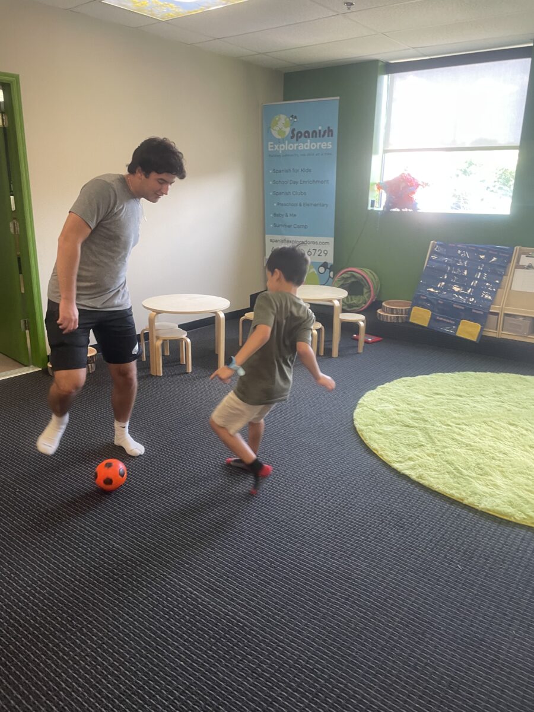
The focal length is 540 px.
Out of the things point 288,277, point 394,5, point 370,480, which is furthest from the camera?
point 394,5

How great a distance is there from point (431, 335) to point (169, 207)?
2565mm

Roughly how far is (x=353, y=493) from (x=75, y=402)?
187 centimetres

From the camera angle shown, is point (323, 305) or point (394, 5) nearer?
point (394, 5)

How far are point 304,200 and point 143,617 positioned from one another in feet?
14.5

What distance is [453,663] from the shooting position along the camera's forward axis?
1.58m

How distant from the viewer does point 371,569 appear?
1.98 meters

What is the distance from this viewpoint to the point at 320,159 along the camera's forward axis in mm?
5223

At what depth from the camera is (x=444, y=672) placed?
155cm

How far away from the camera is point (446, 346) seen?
15.7ft

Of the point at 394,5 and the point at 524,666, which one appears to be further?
the point at 394,5

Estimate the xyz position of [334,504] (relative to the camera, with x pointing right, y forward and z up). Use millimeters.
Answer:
(297, 2387, -652)

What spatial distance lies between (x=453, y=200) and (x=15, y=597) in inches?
183

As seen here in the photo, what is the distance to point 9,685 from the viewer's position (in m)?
1.47

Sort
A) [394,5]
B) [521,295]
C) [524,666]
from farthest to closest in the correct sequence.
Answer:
[521,295] → [394,5] → [524,666]

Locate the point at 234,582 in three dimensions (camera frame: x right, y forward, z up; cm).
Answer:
(-12, 190, -79)

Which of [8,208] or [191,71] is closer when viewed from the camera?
[8,208]

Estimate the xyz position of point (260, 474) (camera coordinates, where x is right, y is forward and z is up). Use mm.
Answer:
(-31, 2434, -532)

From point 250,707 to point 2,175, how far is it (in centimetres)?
350

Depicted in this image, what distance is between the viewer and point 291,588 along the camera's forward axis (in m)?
1.88

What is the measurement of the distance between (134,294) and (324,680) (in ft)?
11.8

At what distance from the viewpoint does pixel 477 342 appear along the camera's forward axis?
4598 millimetres

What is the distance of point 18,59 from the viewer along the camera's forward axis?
3467 mm
